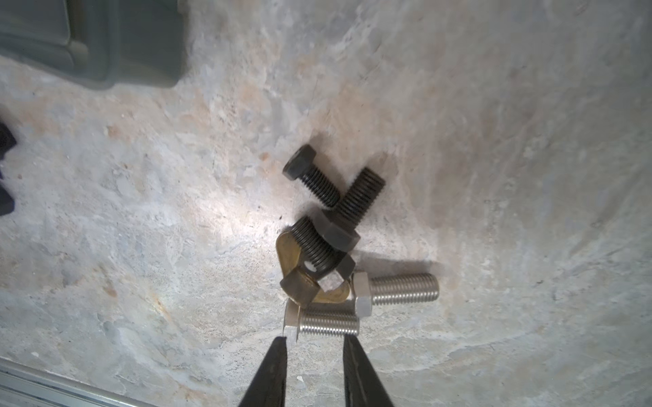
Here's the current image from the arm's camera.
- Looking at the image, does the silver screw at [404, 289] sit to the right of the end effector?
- Yes.
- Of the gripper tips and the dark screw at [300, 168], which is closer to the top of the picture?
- The dark screw at [300, 168].
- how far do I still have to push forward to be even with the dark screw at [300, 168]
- 4.9cm.
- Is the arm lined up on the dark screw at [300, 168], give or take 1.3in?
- No.
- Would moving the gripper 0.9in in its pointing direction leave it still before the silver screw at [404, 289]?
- Yes.
